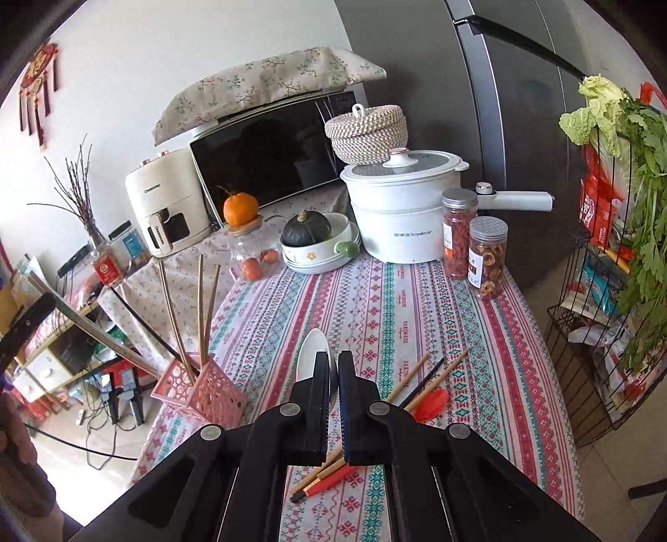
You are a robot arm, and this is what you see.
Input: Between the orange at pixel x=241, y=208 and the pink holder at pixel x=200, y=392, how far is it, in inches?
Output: 15 in
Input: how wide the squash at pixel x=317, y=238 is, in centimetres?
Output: 10 cm
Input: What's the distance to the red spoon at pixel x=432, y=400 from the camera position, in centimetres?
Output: 25 cm
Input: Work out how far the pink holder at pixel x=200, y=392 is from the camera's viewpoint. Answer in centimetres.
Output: 24 cm
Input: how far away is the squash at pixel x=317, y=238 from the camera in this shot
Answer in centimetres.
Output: 49 cm
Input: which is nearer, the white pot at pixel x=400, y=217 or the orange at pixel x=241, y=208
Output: the white pot
